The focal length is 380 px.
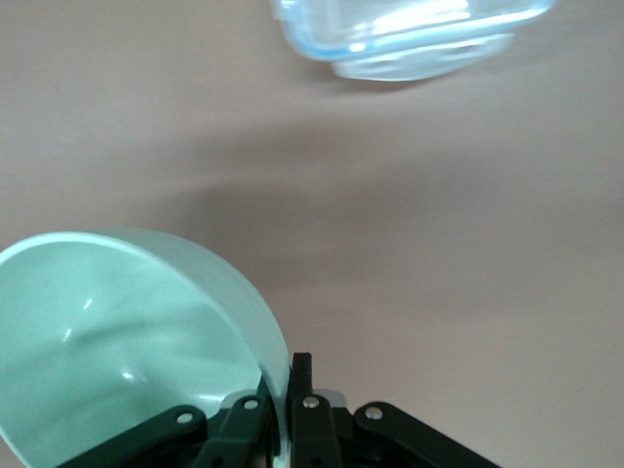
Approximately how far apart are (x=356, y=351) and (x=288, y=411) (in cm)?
21.4

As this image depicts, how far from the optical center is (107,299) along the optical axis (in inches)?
6.85

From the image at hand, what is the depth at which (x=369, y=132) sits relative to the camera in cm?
27.0

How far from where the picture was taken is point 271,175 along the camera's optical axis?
291mm

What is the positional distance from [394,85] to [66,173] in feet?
0.90

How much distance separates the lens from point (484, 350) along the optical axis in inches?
12.32

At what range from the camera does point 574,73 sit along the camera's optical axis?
0.784 ft

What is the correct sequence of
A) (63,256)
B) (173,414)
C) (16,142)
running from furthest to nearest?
1. (16,142)
2. (63,256)
3. (173,414)

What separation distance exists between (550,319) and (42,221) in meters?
0.44

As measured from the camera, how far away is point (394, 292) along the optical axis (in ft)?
1.01

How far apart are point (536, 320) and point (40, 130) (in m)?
0.43

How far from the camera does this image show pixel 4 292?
0.14m

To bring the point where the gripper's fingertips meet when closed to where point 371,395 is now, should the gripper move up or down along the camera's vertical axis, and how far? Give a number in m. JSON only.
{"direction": "down", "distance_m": 0.086}

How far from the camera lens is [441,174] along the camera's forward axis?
27.2cm

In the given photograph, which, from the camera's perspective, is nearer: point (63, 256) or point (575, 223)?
point (63, 256)

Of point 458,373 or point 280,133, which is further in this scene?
point 458,373

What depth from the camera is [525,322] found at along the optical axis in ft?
0.98

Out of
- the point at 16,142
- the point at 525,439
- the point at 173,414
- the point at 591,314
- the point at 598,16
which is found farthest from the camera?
the point at 525,439

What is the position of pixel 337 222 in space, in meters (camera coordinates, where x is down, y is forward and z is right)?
(-0.010, 0.295, 0.018)

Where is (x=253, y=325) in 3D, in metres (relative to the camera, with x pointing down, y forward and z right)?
(0.031, 0.129, -0.021)

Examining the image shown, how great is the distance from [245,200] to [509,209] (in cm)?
19.9

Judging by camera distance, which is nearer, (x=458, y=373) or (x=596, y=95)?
(x=596, y=95)

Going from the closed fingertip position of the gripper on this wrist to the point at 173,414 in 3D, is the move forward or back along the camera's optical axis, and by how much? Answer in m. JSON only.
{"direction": "back", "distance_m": 0.055}

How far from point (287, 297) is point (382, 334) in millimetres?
87

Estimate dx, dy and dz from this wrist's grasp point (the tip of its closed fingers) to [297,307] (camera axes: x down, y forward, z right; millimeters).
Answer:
(2, 162, -3)

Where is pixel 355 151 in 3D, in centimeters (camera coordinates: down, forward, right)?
(-6.1, 27.6, 3.0)

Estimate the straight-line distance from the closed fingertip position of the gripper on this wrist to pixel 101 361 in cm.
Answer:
9.2
